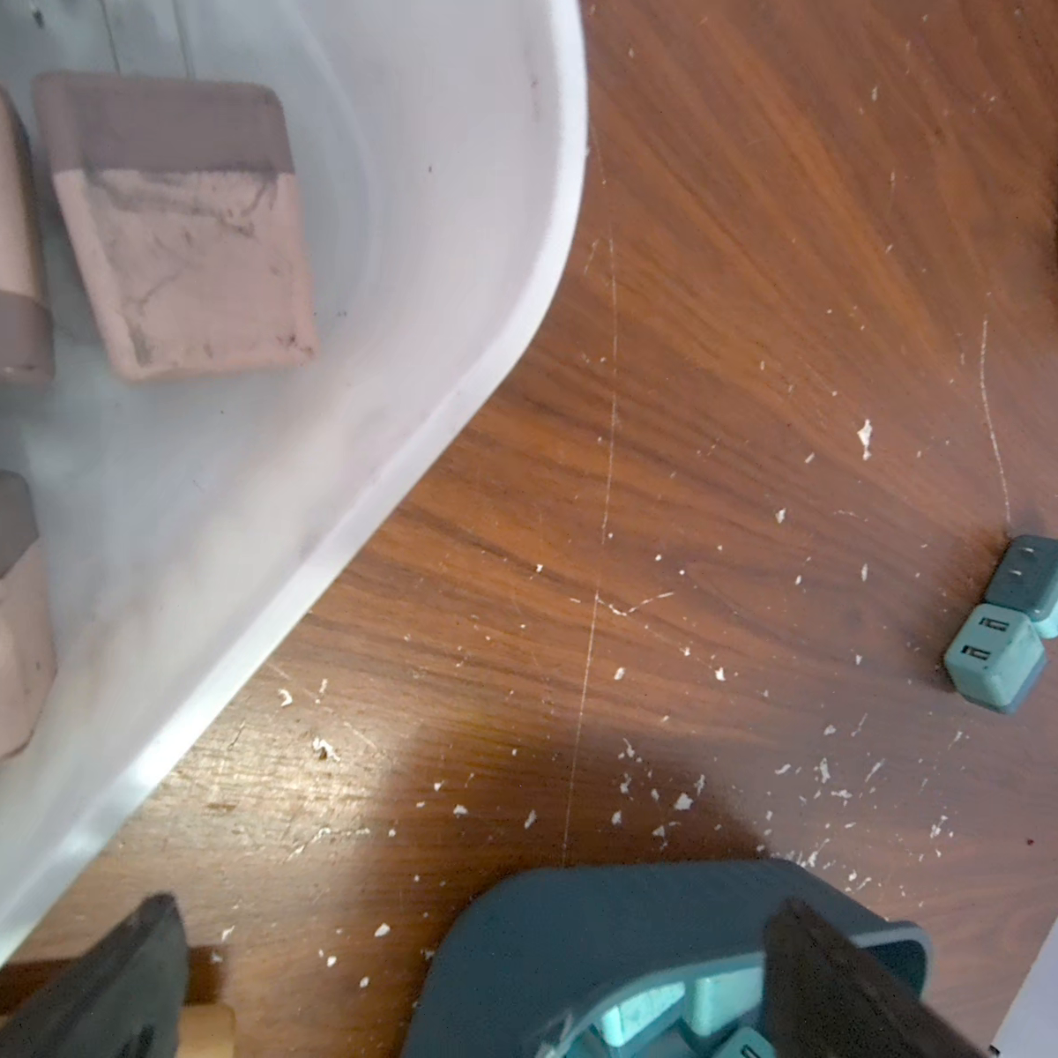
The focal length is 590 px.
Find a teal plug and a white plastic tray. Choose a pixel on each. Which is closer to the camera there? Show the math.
Teal plug: at (993, 659), depth ≈ 31.3 cm
White plastic tray: at (446, 222), depth ≈ 12.7 cm
Comparison: 12.7 < 31.3
Closer: white plastic tray
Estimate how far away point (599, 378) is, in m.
0.189
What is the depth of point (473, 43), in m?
0.106
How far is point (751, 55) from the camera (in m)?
0.183
